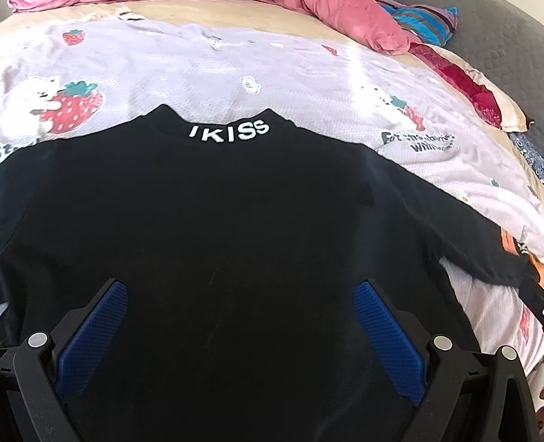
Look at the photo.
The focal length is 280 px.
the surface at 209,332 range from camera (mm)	170
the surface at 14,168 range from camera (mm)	175
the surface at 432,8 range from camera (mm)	1044
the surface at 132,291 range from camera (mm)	169
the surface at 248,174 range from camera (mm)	265
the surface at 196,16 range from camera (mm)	592
